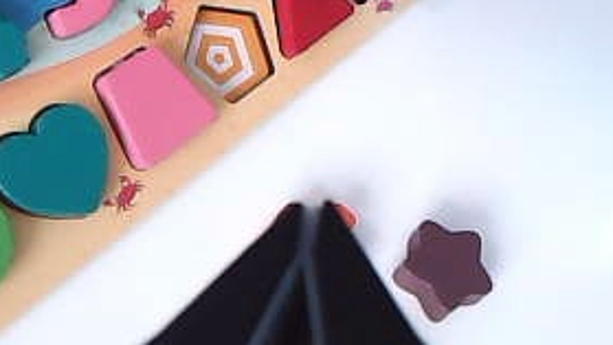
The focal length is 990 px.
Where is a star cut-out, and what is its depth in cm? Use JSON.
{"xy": [442, 273], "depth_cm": 36.6}
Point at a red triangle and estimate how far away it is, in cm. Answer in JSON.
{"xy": [310, 9], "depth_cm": 40.3}
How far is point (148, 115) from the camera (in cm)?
34.0
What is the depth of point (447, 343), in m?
0.36
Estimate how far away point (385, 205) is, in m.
0.38
